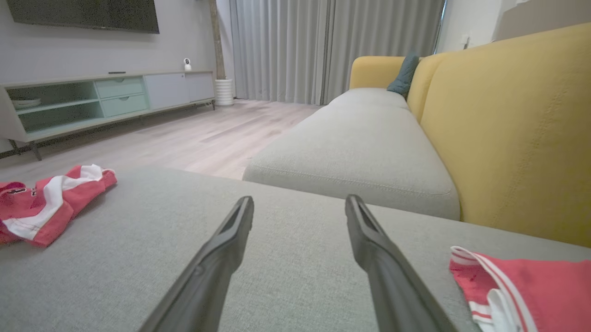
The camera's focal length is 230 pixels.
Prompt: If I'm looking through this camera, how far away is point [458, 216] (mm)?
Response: 519

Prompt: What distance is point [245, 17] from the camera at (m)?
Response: 3.512

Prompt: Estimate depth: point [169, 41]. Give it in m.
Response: 2.656

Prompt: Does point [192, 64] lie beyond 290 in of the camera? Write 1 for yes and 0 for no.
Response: 0

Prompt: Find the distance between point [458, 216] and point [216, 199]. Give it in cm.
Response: 53.1

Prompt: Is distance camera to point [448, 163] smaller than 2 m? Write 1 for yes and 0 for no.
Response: 1

